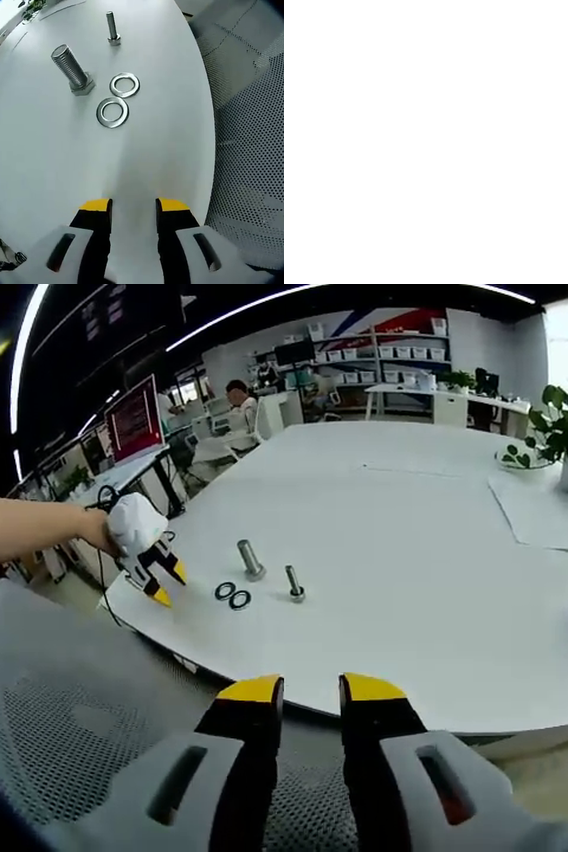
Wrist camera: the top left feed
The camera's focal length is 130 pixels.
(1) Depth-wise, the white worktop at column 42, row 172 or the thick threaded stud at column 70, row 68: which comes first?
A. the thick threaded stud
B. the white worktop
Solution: A.
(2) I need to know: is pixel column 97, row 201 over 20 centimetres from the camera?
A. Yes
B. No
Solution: B.
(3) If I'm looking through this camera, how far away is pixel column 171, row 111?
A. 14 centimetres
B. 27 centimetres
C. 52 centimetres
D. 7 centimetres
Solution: A.
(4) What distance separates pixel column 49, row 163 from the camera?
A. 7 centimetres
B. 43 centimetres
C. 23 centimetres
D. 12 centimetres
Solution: D.
